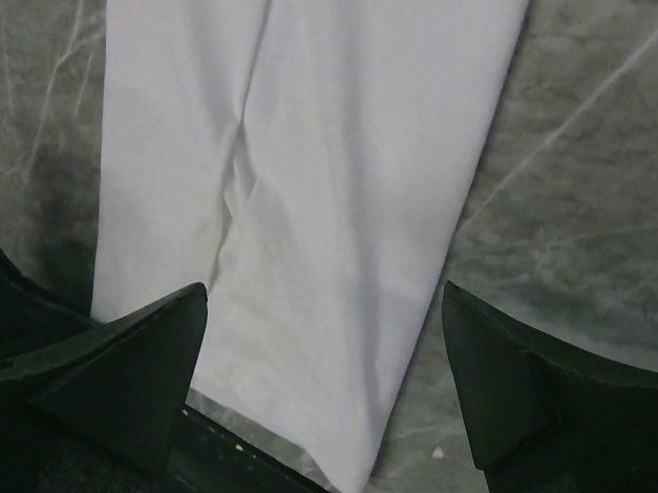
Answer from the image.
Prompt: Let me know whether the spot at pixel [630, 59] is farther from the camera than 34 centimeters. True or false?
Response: false

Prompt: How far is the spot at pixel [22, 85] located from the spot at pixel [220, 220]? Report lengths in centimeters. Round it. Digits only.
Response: 20

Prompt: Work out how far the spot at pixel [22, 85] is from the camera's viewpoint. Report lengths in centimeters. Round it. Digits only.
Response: 31

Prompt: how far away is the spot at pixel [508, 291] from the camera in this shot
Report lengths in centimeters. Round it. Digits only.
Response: 20

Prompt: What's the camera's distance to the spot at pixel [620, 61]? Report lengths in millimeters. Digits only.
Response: 165

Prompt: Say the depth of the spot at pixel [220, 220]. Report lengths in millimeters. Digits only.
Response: 267

